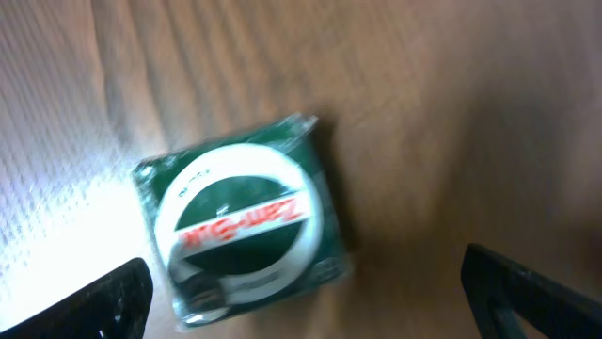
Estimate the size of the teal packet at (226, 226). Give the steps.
Real size ≈ 6.5 cm
Endpoints: (154, 248), (330, 195)
Size in the image = √((330 − 154)² + (248 − 195)²) = 184 px
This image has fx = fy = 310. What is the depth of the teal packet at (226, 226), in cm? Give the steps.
Distance from the camera = focal length × real size ÷ size in the image = 310 × 6.5 ÷ 184 = 11.0 cm
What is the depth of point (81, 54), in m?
0.130
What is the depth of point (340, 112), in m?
0.136
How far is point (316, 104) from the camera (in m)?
0.136
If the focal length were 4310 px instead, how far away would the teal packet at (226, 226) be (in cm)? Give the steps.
Distance from the camera = focal length × real size ÷ size in the image = 4310 × 6.5 ÷ 184 = 152.3 cm
